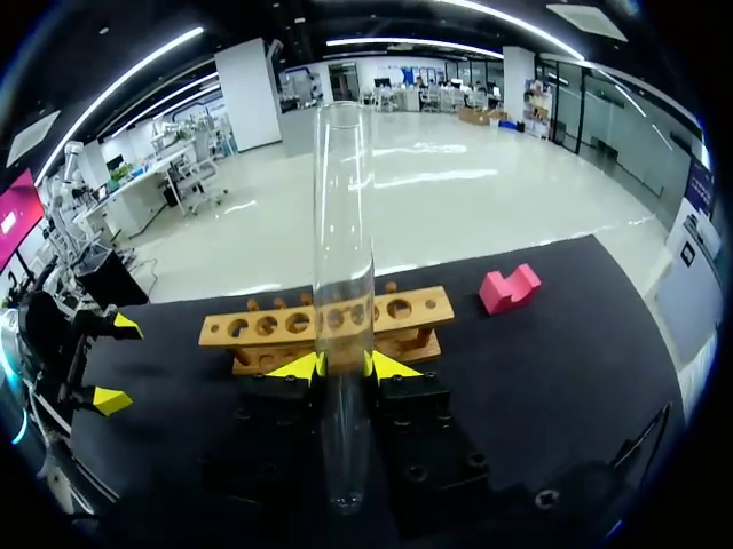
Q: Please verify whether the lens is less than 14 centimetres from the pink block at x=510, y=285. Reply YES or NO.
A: NO
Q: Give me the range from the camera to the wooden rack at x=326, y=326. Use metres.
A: about 0.09 metres
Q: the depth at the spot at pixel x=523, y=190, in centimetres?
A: about 216 centimetres
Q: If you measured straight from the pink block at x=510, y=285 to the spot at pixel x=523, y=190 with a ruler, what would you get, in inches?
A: about 108 inches
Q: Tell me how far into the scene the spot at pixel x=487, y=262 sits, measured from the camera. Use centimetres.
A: about 34 centimetres
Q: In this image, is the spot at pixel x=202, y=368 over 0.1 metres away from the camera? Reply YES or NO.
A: YES
